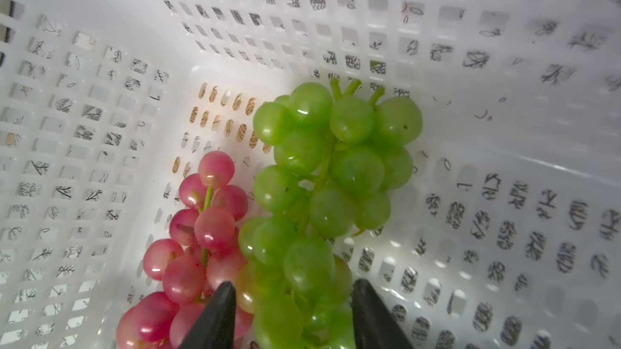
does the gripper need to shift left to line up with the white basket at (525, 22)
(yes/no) no
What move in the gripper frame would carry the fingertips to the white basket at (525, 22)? right: 61 mm, up: 79 mm, forward: 17 mm
